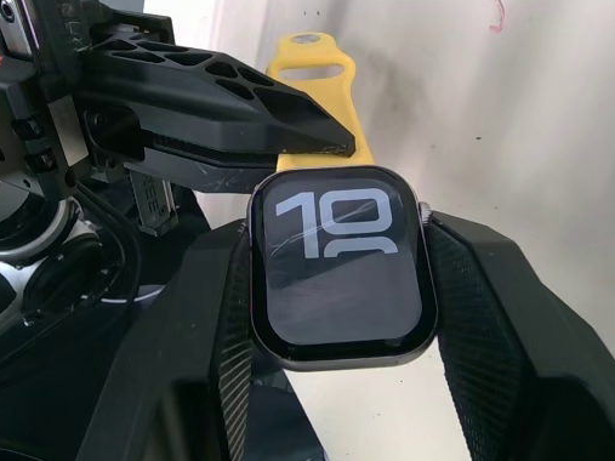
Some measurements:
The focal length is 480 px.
1. Please work out how wide the watch seen at (342,262) is. (Unit: cm) Number only.
3.4
2. Give me the depth of the watch seen at (342,262). (Unit: cm) Number only.
9.2
